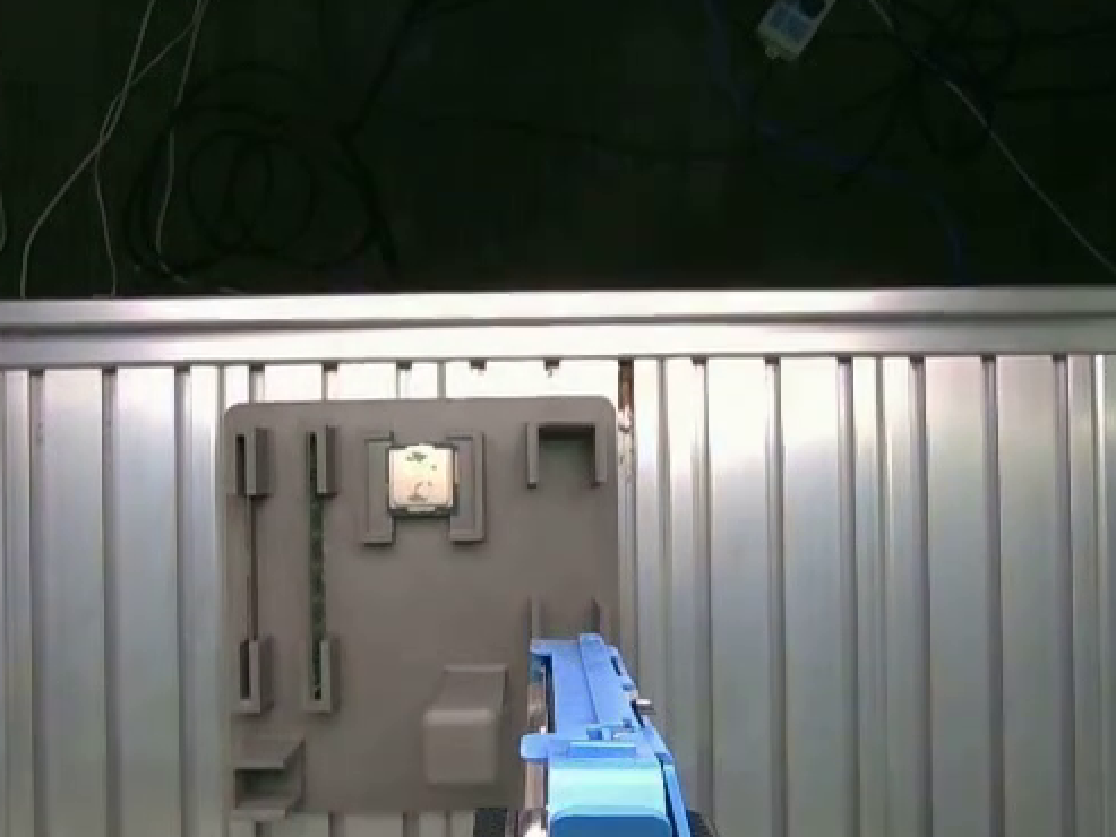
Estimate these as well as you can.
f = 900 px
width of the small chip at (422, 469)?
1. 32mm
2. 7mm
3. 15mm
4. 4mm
1. 32mm
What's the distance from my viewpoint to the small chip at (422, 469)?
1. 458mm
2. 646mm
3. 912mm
1. 458mm
